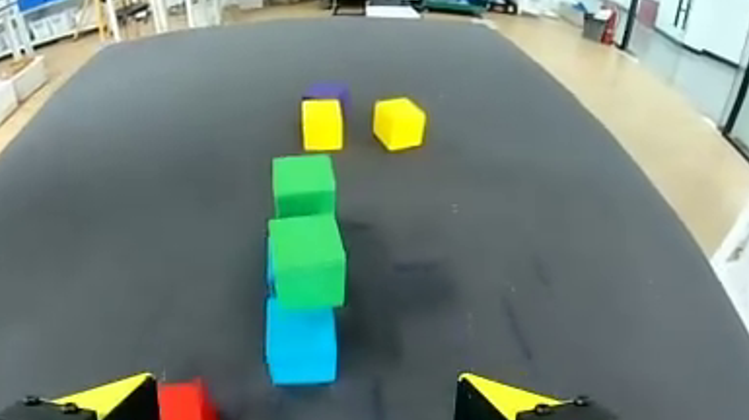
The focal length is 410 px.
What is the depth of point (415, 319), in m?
0.210
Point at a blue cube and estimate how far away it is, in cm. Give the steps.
Pixel: (302, 352)
Edge pixels: (265, 341), (335, 341)
Apparent size = 335 − 265 = 70 px
True size ≈ 3.0 cm
Depth = focal length × true size / apparent size = 410 × 3.0 / 70 = 17.6 cm
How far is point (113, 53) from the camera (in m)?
0.550
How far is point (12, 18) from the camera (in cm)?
300.2
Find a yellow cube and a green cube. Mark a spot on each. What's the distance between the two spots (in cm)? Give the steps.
Yellow cube: pixel (397, 119), depth ≈ 30.6 cm
Green cube: pixel (306, 245), depth ≈ 16.8 cm
Gap in the image plane ≈ 11.5 cm
Depth gap = 30.6 − 16.8 = 13.8 cm
Straight-line distance = √(gap in the image plane² + depth gap²) = √(11.5² + 13.8²) = 18.0 cm
